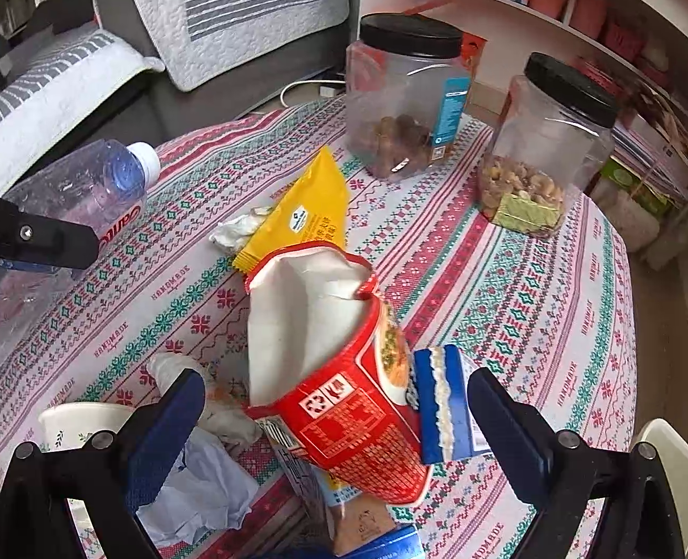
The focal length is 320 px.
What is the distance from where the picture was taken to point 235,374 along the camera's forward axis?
0.695ft

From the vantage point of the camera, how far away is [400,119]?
0.269m

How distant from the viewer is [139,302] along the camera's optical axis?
0.234 m

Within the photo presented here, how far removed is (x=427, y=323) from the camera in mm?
242

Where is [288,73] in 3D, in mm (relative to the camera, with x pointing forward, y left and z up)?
(836, 167, 630)

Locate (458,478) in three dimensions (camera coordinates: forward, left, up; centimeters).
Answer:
(17.7, -7.8, -13.3)

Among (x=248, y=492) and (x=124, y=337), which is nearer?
(x=248, y=492)

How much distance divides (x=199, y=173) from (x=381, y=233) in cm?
21.2

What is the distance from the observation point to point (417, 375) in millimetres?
145

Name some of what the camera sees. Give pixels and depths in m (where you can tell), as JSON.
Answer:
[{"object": "pale bin", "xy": [674, 465]}, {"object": "crumpled clear plastic bottle", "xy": [9, 300]}, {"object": "paper cup", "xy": [75, 420]}, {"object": "blue carton", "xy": [443, 407], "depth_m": 0.136}, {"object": "yellow wrapper", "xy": [306, 212], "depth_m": 0.248}, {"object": "torn red snack bag", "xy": [353, 412], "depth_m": 0.107}]

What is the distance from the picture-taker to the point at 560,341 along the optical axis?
0.231 metres

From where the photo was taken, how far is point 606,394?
0.206m

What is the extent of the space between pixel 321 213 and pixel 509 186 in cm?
17.8

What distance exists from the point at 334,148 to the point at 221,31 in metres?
0.517

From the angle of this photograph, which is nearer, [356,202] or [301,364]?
[301,364]

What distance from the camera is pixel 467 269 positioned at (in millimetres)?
270

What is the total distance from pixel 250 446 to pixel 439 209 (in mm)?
264

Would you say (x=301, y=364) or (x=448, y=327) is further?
(x=448, y=327)
